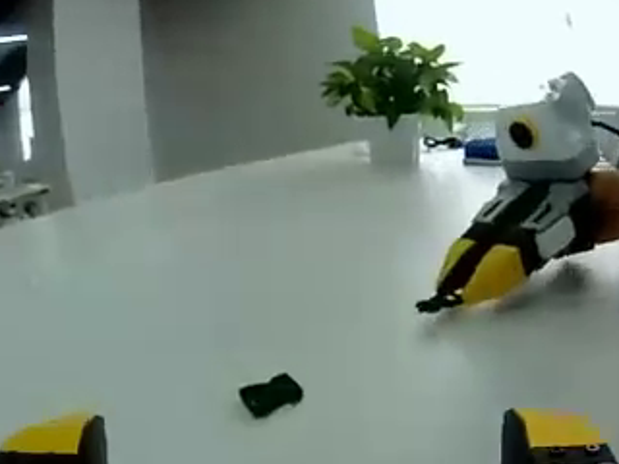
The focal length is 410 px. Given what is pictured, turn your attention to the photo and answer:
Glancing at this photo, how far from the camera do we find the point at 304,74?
288.4cm

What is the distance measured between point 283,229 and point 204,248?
10.8 cm

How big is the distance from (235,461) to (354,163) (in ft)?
3.419

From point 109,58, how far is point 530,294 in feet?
10.639

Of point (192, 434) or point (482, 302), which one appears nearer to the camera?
point (192, 434)

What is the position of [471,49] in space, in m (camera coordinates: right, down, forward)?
(1.008, -1.122, 2.215)

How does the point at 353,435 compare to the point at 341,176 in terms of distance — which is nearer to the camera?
the point at 353,435

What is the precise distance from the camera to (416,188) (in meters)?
0.715

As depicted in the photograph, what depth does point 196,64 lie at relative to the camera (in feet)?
11.465

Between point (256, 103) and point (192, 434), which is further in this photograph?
point (256, 103)

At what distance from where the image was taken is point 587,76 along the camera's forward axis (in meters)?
1.835

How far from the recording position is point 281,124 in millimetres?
3122

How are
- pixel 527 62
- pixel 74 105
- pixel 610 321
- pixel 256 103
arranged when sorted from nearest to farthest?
pixel 610 321
pixel 527 62
pixel 74 105
pixel 256 103

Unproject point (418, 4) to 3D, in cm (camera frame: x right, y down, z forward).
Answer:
(72.5, -147.1, 230.6)

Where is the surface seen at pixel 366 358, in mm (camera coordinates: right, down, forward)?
(34, 76, 236)

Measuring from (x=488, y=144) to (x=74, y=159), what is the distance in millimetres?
2692

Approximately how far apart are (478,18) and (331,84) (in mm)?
1687

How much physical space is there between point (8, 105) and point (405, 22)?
15.243 ft

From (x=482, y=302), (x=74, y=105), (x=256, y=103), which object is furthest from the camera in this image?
(x=256, y=103)

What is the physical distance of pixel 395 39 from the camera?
103.3 cm

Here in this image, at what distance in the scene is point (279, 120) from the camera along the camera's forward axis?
312.3cm

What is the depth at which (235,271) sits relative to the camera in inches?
15.58

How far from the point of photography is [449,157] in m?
1.119
